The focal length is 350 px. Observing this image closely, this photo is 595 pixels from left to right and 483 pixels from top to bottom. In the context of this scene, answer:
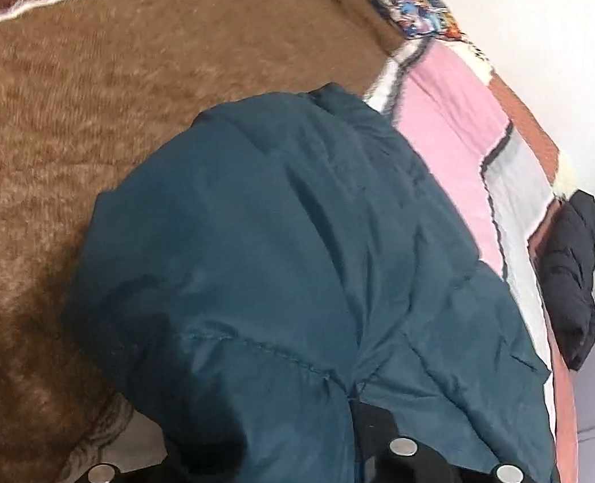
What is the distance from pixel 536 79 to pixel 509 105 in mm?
275

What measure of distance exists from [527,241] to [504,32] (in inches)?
33.13

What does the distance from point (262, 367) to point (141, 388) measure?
0.03 m

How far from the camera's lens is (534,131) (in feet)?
3.65

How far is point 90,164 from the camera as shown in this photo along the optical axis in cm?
16.9

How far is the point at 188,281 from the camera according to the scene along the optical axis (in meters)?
0.09

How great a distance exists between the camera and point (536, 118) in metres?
1.19

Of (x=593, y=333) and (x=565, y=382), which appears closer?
(x=565, y=382)

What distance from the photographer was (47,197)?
0.14 meters

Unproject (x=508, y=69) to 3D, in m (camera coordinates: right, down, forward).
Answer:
(0.831, -0.737, 1.125)

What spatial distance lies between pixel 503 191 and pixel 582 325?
18.98 inches

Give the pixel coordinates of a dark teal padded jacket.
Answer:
(284,240)

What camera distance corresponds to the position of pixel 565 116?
1130 millimetres

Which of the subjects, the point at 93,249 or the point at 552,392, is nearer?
the point at 93,249

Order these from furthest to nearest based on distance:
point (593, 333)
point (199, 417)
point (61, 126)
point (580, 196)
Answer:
point (580, 196) → point (593, 333) → point (61, 126) → point (199, 417)

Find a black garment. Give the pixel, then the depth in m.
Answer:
[572,275], 0.863 m

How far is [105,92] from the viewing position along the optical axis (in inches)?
7.68

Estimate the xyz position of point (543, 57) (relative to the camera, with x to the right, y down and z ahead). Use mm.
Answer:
(970, -797, 1032)

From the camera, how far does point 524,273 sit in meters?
0.76
